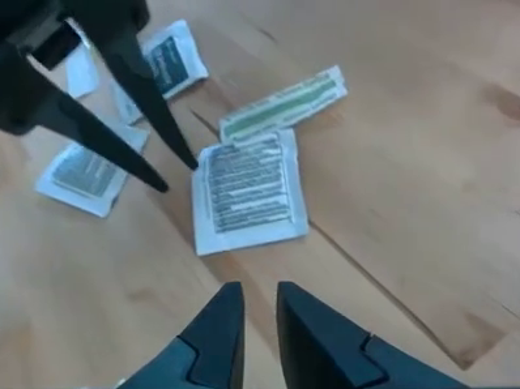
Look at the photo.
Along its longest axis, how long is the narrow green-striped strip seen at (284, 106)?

roughly 6.2 centimetres

